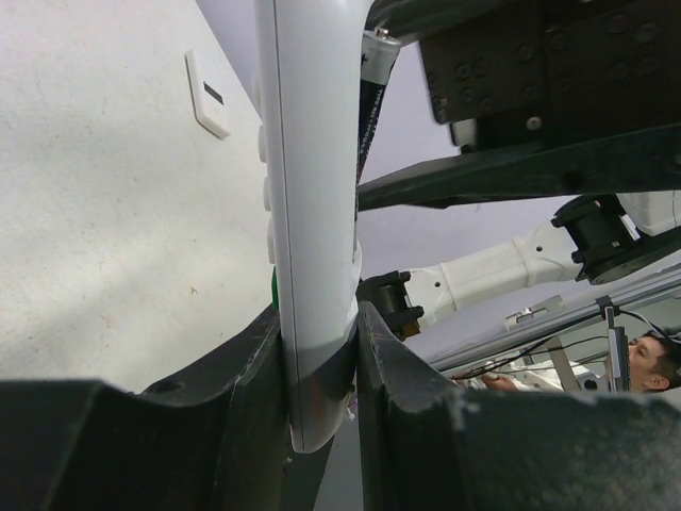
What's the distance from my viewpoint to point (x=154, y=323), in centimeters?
33.6

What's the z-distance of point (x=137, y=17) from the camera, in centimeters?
51.3

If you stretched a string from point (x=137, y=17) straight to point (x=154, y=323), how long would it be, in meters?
0.406

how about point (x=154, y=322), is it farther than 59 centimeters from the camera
No

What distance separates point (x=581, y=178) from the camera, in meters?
0.144

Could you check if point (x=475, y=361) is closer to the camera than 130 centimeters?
Yes

